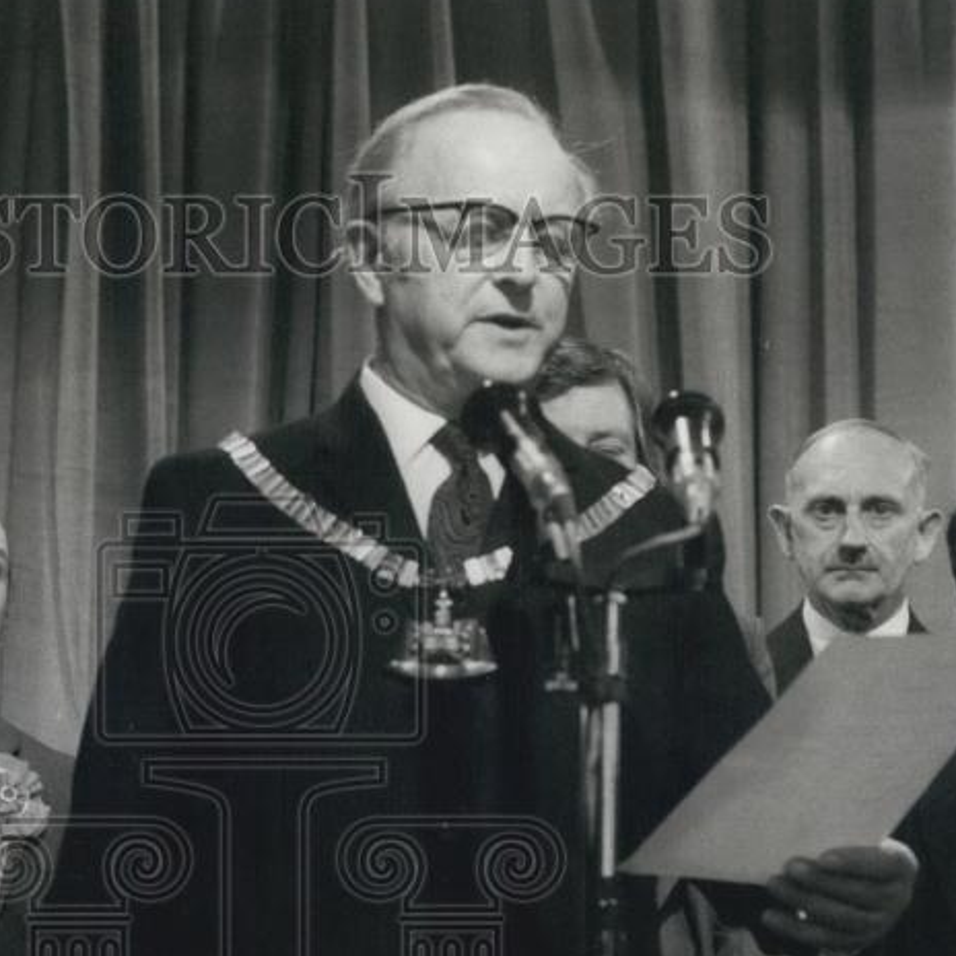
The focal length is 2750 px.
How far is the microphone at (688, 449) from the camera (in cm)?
316.6
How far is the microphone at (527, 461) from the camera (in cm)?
330.5
